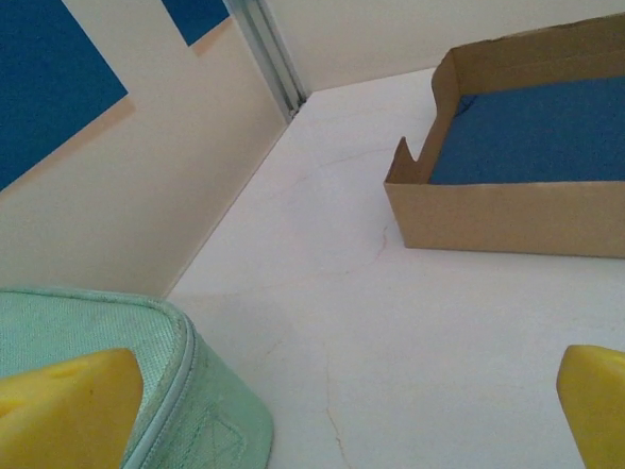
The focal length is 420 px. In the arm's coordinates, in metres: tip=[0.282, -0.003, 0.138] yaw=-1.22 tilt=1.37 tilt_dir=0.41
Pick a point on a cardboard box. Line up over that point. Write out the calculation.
Cardboard box: pixel (620, 219)
Spot straight below the gripper: below the picture
Offset right in the picture ≈ 0.119 m
Offset up in the picture ≈ 0.114 m
Picture right, in the arm's axes = (cos(yaw), sin(yaw)) = (cos(-1.22), sin(-1.22)) = (0.344, -0.939)
Picture up, in the arm's axes = (-sin(yaw), cos(yaw)) = (0.939, 0.344)
Move = offset right × picture right + offset up × picture up = 0.119 × (0.344, -0.939) + 0.114 × (0.939, 0.344) = (0.148, -0.073) m
Goal = tip + move = (0.282, -0.003) + (0.148, -0.073) = (0.430, -0.076) m
Distance to move = √(0.148² + (-0.073)²) = 0.165 m
Lined up already (within 0.02 m)? 0.165 ≥ 0.02, so no
